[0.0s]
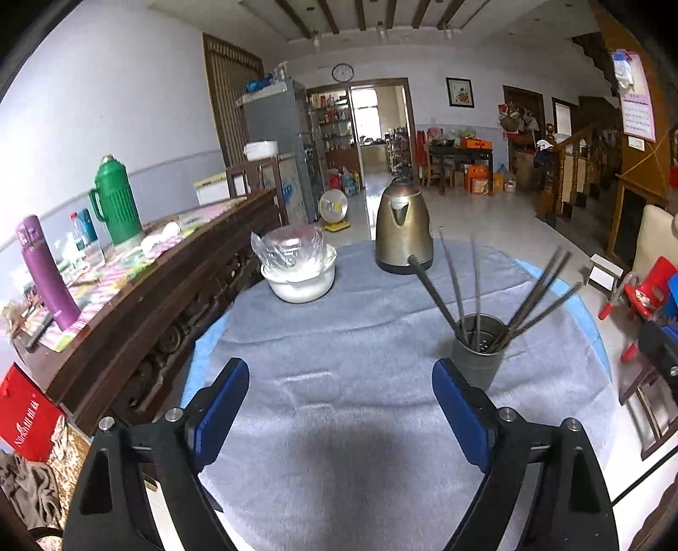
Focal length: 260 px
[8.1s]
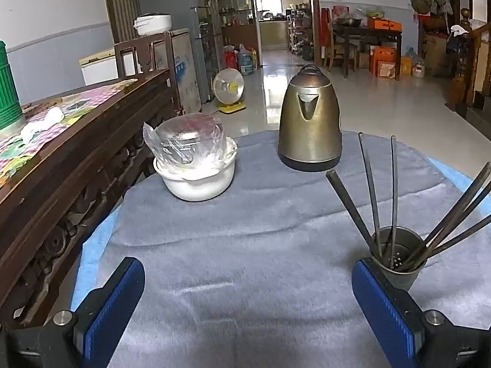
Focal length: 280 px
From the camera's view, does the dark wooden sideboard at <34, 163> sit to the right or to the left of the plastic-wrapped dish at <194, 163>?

left

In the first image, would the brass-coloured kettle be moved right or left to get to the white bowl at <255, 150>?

left

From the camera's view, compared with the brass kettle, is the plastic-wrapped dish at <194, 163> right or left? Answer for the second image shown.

left

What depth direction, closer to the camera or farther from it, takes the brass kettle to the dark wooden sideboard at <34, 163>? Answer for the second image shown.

closer

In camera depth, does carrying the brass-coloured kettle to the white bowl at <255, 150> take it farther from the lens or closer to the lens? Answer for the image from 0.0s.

farther

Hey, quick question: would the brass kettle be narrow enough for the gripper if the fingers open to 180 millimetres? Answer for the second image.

yes

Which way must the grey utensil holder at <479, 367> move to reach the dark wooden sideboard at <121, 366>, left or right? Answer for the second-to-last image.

left

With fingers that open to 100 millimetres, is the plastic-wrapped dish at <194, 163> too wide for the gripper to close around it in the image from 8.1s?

yes

